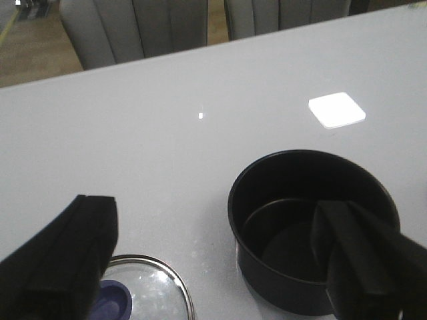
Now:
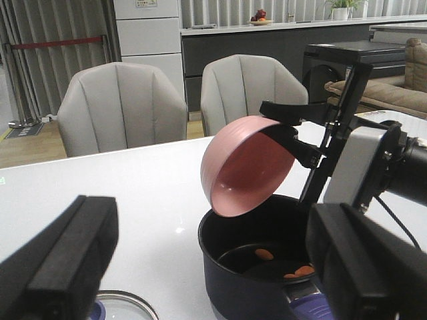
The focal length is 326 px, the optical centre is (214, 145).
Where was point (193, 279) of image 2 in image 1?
[221, 240]
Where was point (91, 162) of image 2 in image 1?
[102, 79]
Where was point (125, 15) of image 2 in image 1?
out of view
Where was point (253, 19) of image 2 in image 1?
out of view
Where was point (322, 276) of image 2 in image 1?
on the gripper
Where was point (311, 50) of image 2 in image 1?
out of view
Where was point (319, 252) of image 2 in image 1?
on the gripper
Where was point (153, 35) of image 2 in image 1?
out of view
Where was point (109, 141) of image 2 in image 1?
[121, 39]
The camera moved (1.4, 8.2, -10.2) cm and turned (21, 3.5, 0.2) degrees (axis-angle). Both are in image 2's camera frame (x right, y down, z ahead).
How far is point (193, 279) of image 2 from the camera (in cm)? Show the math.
Same point in image 1: (221, 240)
Lens distortion: small
With the camera's turn undone = (221, 240) rotated by (-21, -3.5, -0.2) degrees = (201, 393)
Parallax in y = 393 - 279 = 114 px
Pixels from centre = 393 - 145 = 248 px
Depth = (focal length * move down - pixels from centre * move ahead) / parallax = (326 * 8.2 - 248 * (-10.2)) / 114 = (2673.2 - (-2529.6)) / 114 = 5202.8 / 114 = 45.6 cm
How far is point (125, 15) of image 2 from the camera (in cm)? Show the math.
Same point in image 1: out of view, so can't triangulate
Depth by eye: about 291.6 cm
